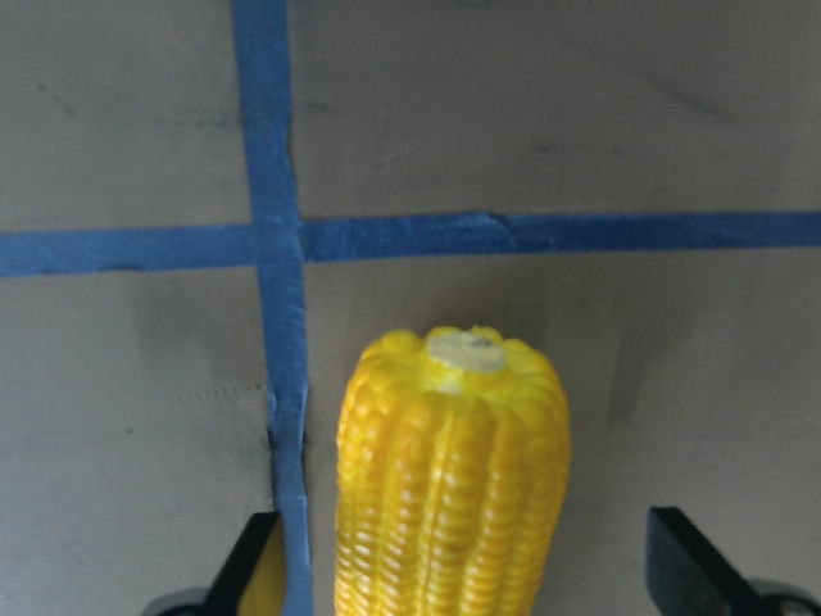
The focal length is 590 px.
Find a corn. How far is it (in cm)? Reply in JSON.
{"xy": [454, 435], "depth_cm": 11.3}
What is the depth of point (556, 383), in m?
0.126
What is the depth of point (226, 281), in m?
0.136
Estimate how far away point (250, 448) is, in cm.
15.7
